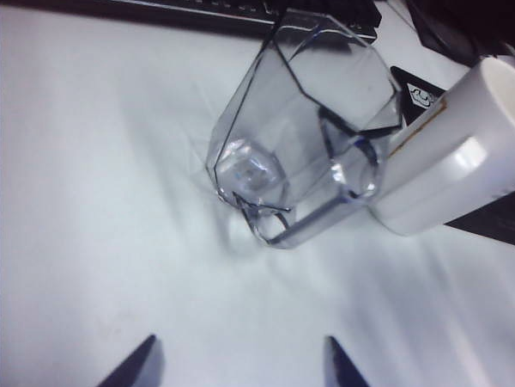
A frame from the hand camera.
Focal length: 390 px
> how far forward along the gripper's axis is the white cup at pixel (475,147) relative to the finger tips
5.9 inches or so.
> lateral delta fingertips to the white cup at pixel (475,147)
Should be 4.8 inches right.
